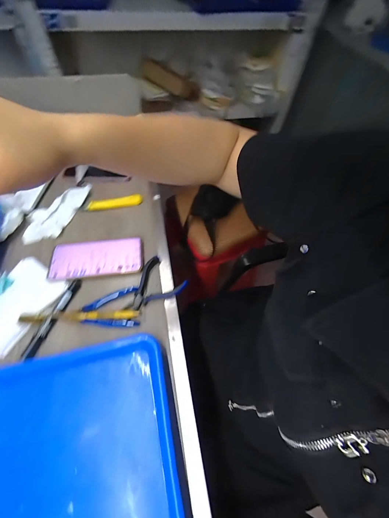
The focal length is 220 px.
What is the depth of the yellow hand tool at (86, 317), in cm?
34.5
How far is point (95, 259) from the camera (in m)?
0.404
